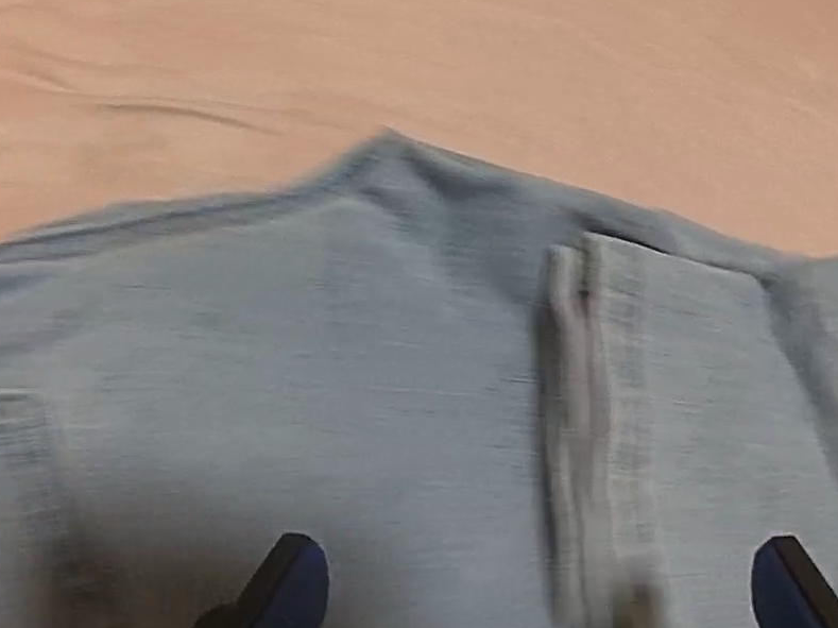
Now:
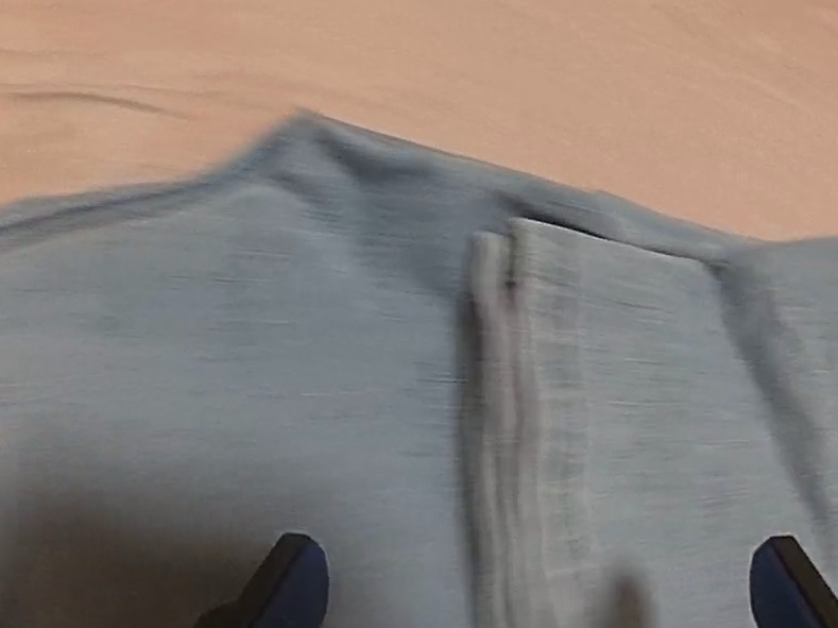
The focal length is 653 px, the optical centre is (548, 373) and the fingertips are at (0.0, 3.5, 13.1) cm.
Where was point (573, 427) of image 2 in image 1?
[641, 423]
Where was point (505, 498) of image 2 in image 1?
[579, 486]
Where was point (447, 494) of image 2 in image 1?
[525, 483]
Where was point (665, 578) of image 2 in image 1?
[723, 563]
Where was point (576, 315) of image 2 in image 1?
[642, 321]
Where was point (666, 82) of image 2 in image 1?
[715, 106]
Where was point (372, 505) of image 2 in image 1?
[457, 491]
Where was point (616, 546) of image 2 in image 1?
[679, 533]
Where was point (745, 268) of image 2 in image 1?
[791, 282]
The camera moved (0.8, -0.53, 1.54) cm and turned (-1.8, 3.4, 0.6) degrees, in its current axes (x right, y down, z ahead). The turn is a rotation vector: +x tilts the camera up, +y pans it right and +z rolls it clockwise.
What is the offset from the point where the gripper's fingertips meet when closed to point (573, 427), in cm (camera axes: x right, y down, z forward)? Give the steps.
Match in image 1: (641, 423)
Lens distortion: small
With the camera's turn undone = (641, 423) rotated by (1.8, -3.4, -0.6) degrees = (602, 401)
Disparity in x = 602 − 573 = 29 px
Pixels from centre = 602 − 548 = 54 px
Depth = (focal length × move right − pixels from centre × move ahead) / disparity = (653 × 0.8 − 54 × 1.54) / 29 = (522.4 − 83.16) / 29 = 439.24 / 29 = 15.1 cm
Right of the camera = (x − centre x) × depth / focal length = (573 − 548) × 15.1 / 653 = 0.6 cm
Down from the camera = (y − centre y) × depth / focal length = (427 − 373) × 15.1 / 653 = 1.2 cm
Offset = (right, down, depth) − fingertips = (0.6, 1.2, 15.1) − (0.0, 3.5, 13.1) = (0.6, -2.3, 2.0) cm
Between the fingers? no
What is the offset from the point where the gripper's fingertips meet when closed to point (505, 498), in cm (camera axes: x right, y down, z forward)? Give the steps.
Match in image 1: (579, 486)
Lens distortion: small
With the camera's turn undone = (579, 486) rotated by (1.8, -3.4, -0.6) degrees = (541, 465)
Disparity in x = 541 − 505 = 36 px
Pixels from centre = 541 − 548 = -7 px
Depth = (focal length × move right − pixels from centre × move ahead) / disparity = (653 × 0.8 − (-7) × 1.54) / 36 = (522.4 − (-10.78)) / 36 = 533.18 / 36 = 14.8 cm
Right of the camera = (x − centre x) × depth / focal length = (505 − 548) × 14.8 / 653 = -1.0 cm
Down from the camera = (y − centre y) × depth / focal length = (498 − 373) × 14.8 / 653 = 2.8 cm
Offset = (right, down, depth) − fingertips = (-1.0, 2.8, 14.8) − (0.0, 3.5, 13.1) = (-1.0, -0.7, 1.7) cm
Between the fingers? no
